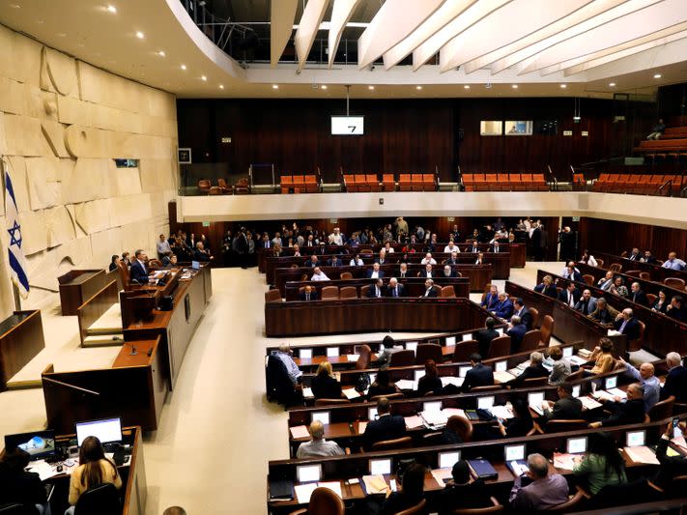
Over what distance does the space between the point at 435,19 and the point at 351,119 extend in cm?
1282

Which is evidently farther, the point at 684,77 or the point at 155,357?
the point at 684,77

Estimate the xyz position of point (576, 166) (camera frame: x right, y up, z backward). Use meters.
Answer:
(9.93, 3.87, -22.18)

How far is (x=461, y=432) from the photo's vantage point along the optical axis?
5306 mm

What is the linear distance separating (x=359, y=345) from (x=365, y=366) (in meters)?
0.56

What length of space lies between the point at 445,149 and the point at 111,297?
15369mm

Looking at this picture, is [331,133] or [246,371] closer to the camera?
[246,371]

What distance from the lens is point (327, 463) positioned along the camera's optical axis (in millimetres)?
4684

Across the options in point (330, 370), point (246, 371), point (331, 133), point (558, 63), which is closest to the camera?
point (330, 370)

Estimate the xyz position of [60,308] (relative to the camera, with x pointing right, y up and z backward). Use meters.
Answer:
(-6.05, -1.09, -11.39)

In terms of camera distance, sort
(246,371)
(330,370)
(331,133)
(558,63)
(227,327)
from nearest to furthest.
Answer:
(330,370), (246,371), (227,327), (558,63), (331,133)

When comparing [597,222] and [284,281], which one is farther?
[597,222]

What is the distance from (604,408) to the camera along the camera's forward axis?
596 centimetres

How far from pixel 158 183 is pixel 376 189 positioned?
7.68 m

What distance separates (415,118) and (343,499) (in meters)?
19.6

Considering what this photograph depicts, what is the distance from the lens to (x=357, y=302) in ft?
36.0

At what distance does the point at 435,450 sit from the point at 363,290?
7139 mm

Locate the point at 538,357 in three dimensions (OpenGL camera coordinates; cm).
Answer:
(247, -126, -659)

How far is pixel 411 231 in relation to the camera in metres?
20.9

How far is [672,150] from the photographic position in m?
17.3

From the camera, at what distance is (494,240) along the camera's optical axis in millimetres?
16488

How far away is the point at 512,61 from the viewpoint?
44.7 feet

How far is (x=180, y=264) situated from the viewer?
45.3ft
